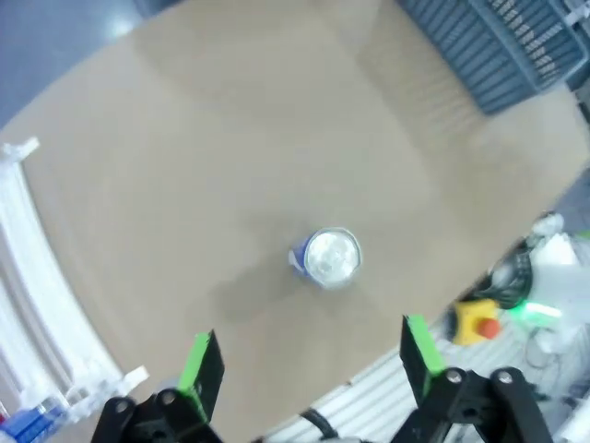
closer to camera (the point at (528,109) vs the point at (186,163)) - The point at (186,163)
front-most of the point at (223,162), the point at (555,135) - The point at (223,162)
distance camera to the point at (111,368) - 361 millimeters
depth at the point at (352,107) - 422 millimeters
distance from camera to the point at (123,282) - 376 millimeters
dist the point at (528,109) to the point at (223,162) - 524 millimeters
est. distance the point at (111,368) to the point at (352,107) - 471 millimeters
